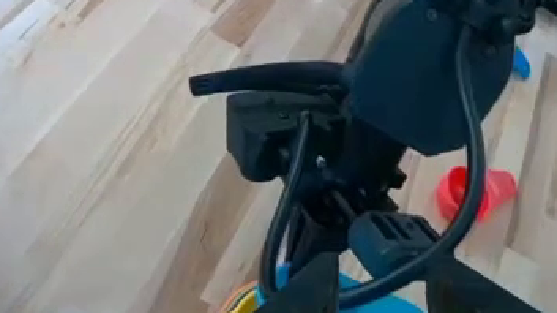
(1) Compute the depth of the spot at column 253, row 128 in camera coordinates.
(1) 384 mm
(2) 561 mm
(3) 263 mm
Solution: 3
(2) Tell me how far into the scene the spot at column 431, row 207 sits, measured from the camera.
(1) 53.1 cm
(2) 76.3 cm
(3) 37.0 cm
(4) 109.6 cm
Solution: 1
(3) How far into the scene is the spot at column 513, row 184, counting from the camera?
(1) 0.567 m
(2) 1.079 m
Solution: 1
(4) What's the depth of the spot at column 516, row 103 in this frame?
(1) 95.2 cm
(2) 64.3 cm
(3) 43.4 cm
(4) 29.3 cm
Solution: 2
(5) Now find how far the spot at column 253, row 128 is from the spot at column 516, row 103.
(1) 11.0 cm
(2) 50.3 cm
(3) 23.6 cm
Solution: 2
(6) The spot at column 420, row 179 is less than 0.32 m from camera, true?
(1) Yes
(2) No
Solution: 2
